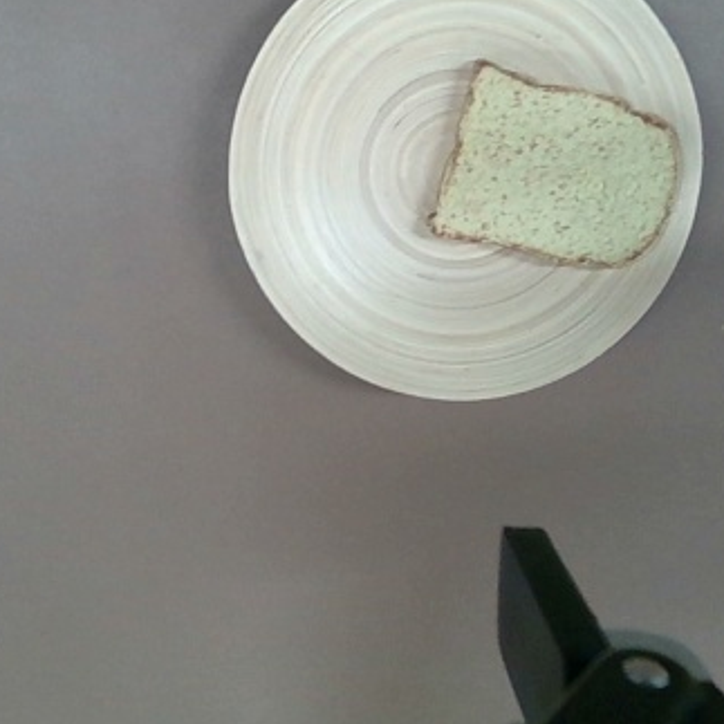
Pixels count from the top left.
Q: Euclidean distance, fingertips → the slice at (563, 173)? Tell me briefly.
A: About 0.447 metres straight-line.
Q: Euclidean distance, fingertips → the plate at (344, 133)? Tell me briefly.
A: About 0.435 metres straight-line.
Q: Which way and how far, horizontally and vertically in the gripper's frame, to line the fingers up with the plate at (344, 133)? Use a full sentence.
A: Move the gripper 0.040 metres to the right and 0.102 metres up.
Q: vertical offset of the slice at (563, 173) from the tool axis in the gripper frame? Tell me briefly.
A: Move 0.076 metres up.
